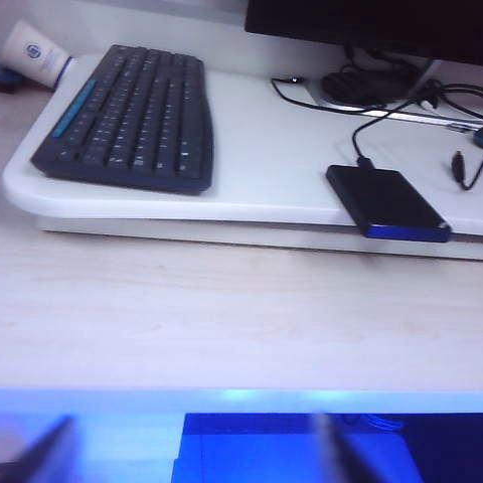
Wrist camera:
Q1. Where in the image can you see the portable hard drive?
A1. x=387, y=201

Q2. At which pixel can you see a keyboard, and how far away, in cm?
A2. x=132, y=121, 49 cm

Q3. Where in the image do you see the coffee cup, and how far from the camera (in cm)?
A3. not in this picture

